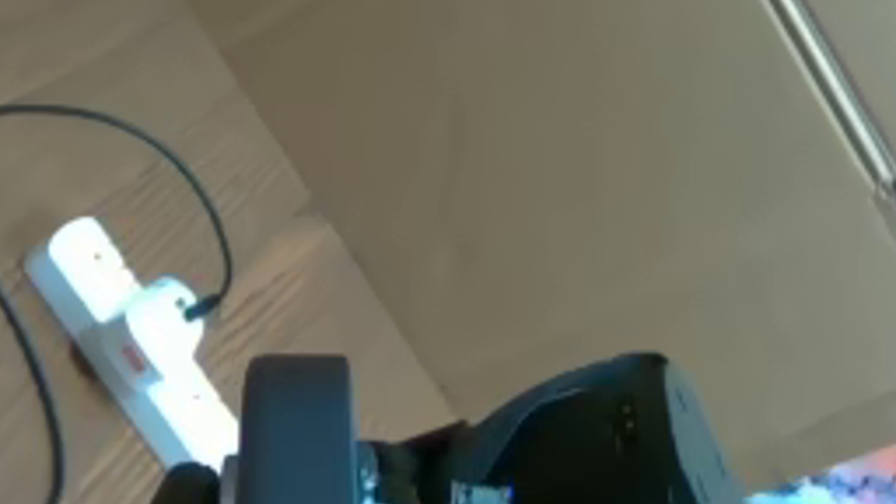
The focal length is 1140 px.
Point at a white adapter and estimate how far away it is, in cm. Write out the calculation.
Position in the image: (131, 327)
Edge pixels: (99, 376), (184, 315)
Size in the image = √((184 - 99)² + (376 - 315)²) = 105 px
True size ≈ 6.5 cm
Distance from the camera = focal length × true size / size in the image = 1140 × 6.5 / 105 = 70.6 cm
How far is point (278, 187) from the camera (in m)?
1.018
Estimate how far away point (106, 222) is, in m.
0.778
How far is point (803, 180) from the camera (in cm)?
94.3
